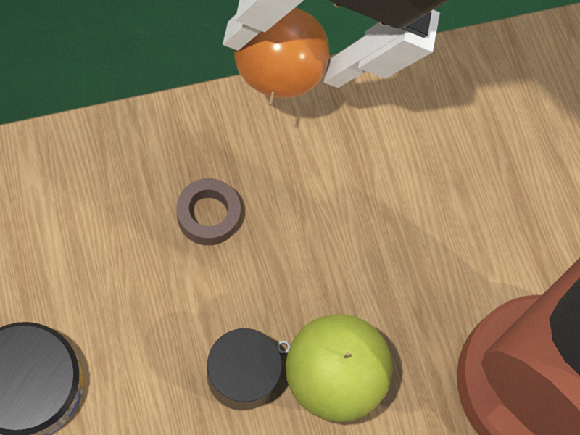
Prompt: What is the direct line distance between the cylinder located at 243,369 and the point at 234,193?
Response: I'd say 15.0 cm.

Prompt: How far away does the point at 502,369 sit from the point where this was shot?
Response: Maybe 66.7 cm.

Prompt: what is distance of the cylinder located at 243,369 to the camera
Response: About 72.9 cm from the camera.

